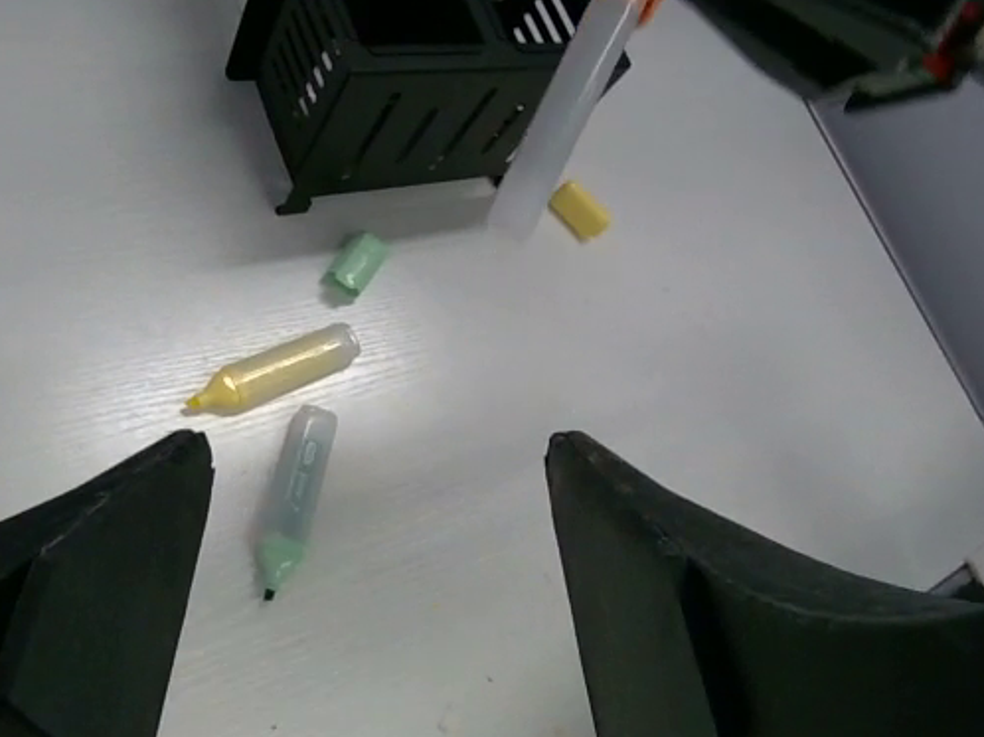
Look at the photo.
Swiping the orange-capped marker located at <579, 83> away from the gripper: right or left, from the camera's view?
Right.
Seen from the wrist camera, should the robot steer its gripper left or right to retreat from the orange-capped marker located at <579, 83>?
Left.
